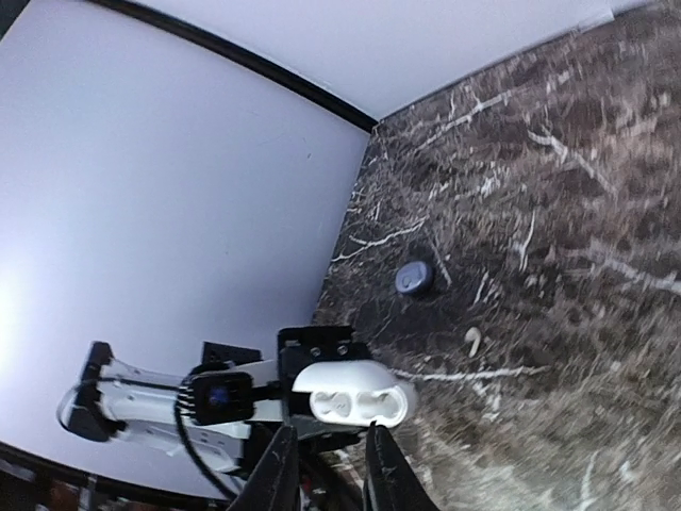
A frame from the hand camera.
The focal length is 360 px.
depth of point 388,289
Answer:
Approximately 57.4 cm.
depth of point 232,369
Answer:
Approximately 26.2 cm.
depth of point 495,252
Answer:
Approximately 41.3 cm.
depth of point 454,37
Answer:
Approximately 53.1 cm.
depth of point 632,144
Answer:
Approximately 27.7 cm.
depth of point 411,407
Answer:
Approximately 17.6 cm.
